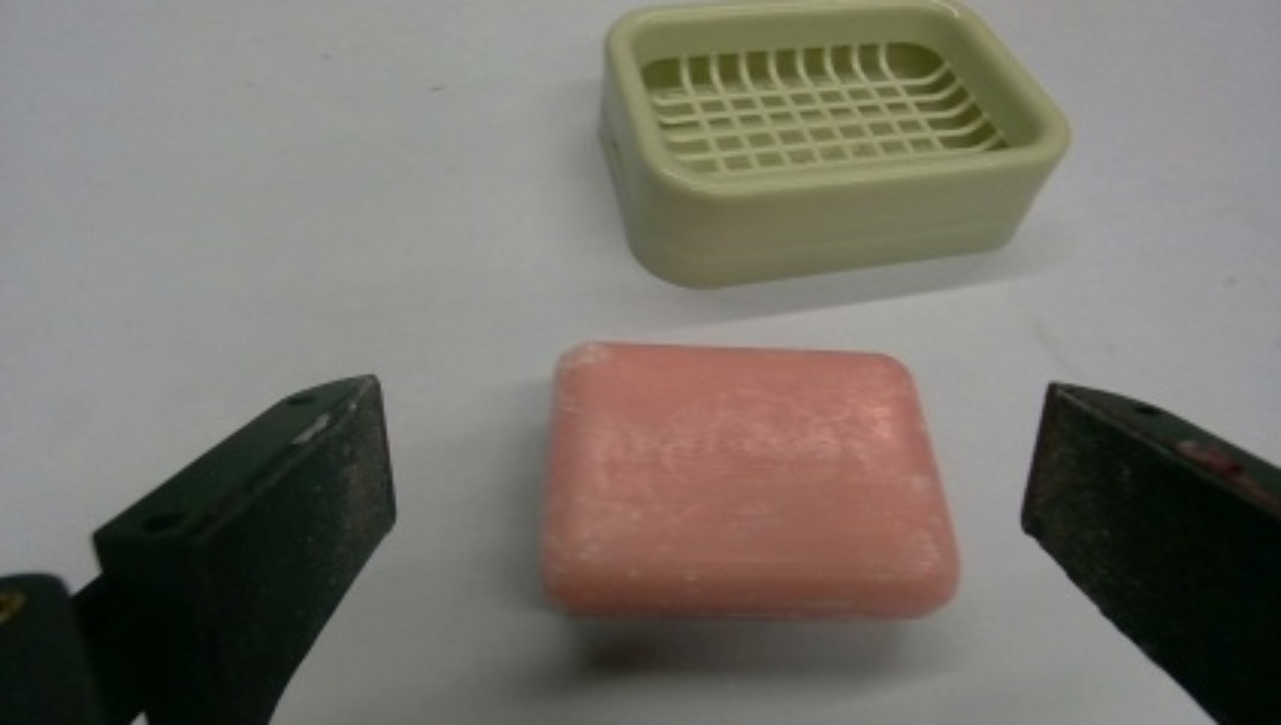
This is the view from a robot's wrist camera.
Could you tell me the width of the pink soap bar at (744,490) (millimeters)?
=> Approx. 50mm.
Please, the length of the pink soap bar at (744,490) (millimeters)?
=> Approx. 71mm.
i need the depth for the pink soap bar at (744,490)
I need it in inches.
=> Approx. 4.6in.
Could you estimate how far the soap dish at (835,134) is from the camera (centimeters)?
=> Approx. 19.6cm.
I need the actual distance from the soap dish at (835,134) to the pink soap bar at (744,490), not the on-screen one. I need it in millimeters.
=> Approx. 128mm.
